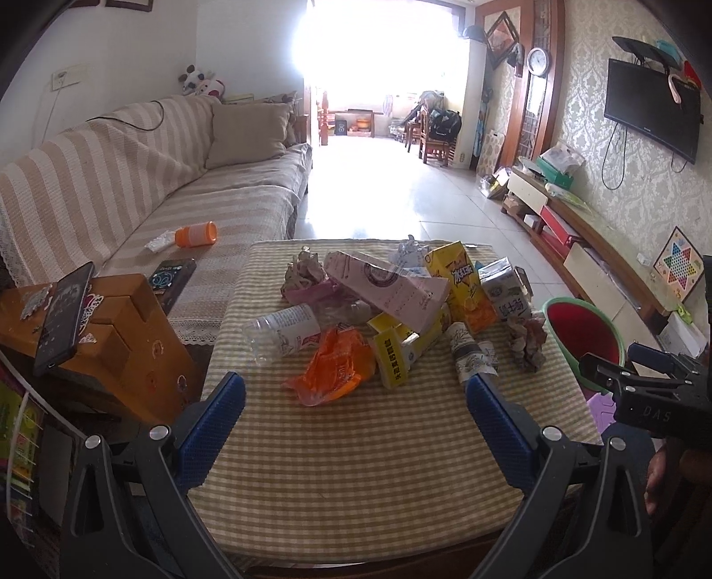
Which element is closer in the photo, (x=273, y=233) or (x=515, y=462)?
(x=515, y=462)

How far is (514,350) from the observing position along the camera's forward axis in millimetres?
340

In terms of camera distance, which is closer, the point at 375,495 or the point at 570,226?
the point at 375,495

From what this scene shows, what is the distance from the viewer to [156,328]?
0.252m

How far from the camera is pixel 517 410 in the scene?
78 millimetres

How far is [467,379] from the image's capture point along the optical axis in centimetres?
29.2

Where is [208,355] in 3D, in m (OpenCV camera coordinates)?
(-0.247, 0.092, 0.401)

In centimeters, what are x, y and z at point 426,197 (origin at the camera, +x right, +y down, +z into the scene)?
(54.5, -80.7, 198.9)

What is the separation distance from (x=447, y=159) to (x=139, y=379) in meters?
3.375

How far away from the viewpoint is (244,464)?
23.3 centimetres

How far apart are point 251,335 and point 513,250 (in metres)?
1.656

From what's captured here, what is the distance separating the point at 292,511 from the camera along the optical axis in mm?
203

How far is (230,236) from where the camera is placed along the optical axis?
0.669 metres

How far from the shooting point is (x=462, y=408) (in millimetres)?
298

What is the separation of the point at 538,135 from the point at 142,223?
2697mm

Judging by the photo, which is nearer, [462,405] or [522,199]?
[462,405]

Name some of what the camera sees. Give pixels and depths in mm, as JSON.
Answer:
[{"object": "plastic bottle", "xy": [282, 332], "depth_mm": 303}, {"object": "orange wrapper", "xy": [331, 372], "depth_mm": 283}]

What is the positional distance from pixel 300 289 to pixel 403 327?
15.5 cm
